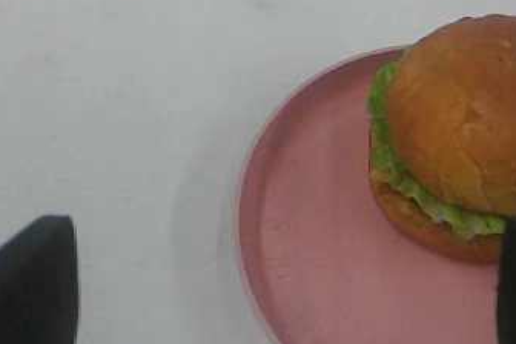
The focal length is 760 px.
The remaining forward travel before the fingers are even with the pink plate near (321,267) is 214 millimeters.
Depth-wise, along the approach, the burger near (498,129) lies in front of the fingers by 174 millimeters.
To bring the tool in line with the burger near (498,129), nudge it right.
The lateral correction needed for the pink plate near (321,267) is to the right.
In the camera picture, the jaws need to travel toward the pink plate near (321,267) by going down.
